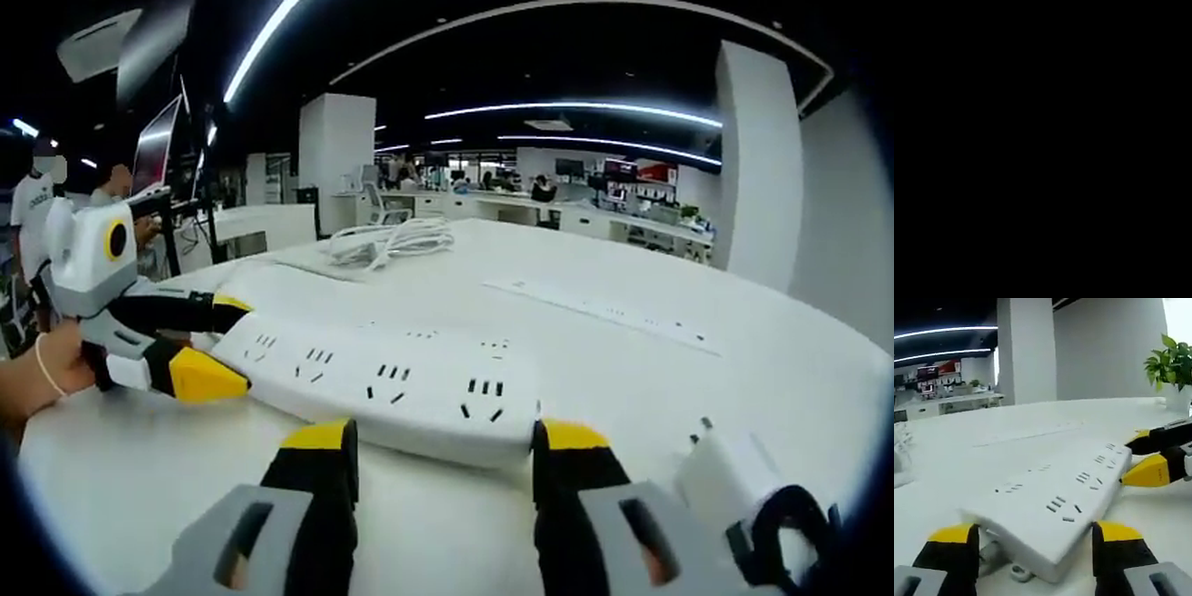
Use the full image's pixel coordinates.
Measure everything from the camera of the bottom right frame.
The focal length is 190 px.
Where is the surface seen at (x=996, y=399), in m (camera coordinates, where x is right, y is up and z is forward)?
(-0.698, 0.726, 2.819)

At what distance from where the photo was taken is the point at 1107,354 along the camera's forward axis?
8.718 feet

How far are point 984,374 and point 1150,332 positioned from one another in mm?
4544

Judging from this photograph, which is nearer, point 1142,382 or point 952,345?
point 1142,382

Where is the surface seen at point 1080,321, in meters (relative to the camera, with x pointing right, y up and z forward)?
(0.726, 2.274, 2.923)

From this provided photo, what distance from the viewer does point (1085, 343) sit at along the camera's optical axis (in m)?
2.998

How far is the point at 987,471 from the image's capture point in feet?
0.796

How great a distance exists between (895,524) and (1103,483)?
0.616 feet

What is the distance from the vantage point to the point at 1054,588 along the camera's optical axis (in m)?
0.091

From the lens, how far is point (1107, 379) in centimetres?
278.3

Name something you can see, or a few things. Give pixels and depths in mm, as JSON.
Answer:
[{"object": "potted plant", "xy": [1174, 364], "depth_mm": 652}, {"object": "white power strip", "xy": [1062, 493], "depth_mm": 128}]

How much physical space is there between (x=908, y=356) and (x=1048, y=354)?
13.428 ft

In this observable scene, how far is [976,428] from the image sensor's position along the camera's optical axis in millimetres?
455

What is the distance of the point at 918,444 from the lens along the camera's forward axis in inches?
13.64

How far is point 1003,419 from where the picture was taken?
0.546 m

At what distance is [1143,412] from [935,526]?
2.390 ft

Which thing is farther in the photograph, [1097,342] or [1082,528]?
[1097,342]

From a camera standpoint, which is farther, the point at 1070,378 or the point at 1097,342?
the point at 1070,378
